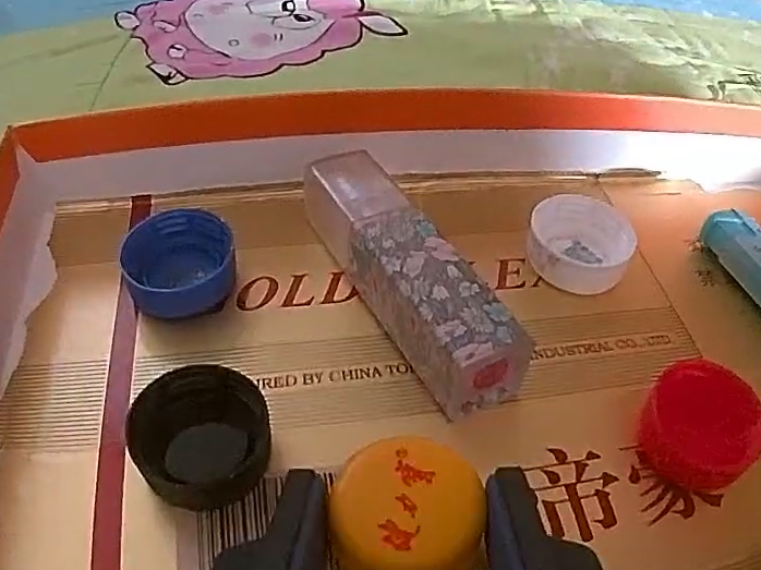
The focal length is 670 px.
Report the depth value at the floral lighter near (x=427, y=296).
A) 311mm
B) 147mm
B
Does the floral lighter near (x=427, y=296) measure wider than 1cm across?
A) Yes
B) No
A
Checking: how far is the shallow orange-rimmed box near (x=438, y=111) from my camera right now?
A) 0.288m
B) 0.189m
B
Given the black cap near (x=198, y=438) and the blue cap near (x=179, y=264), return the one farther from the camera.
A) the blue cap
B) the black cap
A
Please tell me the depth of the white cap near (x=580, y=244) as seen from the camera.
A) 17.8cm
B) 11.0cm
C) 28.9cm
A
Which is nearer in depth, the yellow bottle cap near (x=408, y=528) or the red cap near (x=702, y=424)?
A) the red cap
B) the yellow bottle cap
B
